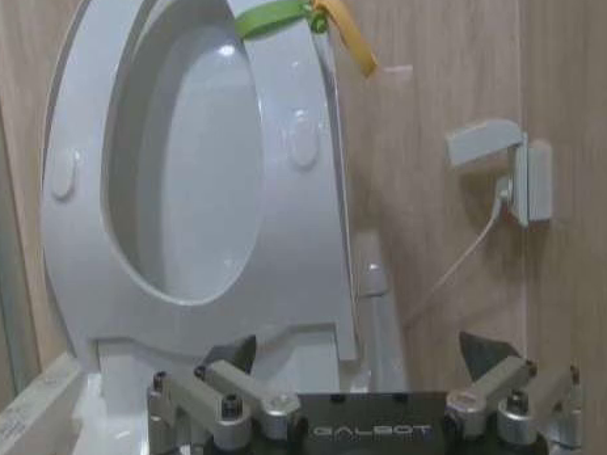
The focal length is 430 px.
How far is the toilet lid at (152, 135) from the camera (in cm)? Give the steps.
Actual size ≈ 35.6 cm
Edges: (46, 144), (337, 122)
Size in pixels = √((337 - 46)² + (144 - 122)²) = 292 px
Distance = focal length × actual size / size in pixels = 430 × 35.6 / 292 = 52.4 cm
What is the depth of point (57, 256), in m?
0.508
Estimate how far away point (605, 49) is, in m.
0.479
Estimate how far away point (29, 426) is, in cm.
51.5
